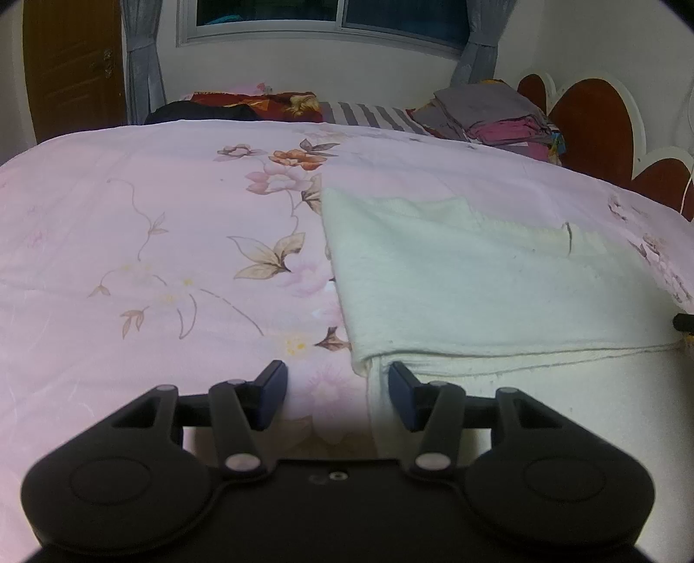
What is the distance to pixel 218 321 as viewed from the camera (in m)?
0.167

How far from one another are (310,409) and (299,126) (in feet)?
1.232

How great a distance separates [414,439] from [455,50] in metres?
2.053

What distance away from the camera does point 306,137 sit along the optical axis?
1.176 feet

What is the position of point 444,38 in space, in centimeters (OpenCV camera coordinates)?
(59.9, -147.6, 135.9)

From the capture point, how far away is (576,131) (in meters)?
1.104

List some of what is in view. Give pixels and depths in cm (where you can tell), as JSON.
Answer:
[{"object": "striped pillow", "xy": [369, 114], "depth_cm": 145.1}, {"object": "pink floral bedsheet", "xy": [152, 225], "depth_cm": 21.5}, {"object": "cream knitted cloth", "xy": [477, 277], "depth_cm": 21.8}, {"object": "red patterned blanket", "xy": [260, 104]}]

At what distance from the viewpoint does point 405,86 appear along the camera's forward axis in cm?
154.9

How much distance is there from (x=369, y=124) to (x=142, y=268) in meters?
1.378

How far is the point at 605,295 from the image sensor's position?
22.9 centimetres

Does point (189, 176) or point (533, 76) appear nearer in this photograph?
point (189, 176)

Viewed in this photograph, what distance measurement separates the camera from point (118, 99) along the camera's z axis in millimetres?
1259

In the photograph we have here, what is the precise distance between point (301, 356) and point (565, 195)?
456mm

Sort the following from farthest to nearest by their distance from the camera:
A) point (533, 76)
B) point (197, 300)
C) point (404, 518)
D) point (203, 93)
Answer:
1. point (533, 76)
2. point (203, 93)
3. point (197, 300)
4. point (404, 518)

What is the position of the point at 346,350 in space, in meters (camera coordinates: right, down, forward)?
(0.003, 0.029, 0.166)

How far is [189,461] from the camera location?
0.056m

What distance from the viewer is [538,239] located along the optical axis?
0.897ft

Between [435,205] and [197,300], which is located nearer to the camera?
[197,300]
